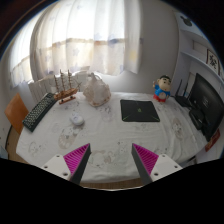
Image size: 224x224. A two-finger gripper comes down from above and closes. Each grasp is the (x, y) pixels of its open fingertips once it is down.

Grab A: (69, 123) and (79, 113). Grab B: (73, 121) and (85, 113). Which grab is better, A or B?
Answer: A

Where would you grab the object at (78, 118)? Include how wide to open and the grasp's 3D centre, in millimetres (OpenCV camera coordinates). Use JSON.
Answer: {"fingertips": [[70, 124], [83, 115]], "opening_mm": 88, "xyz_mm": [-190, 46, 447]}

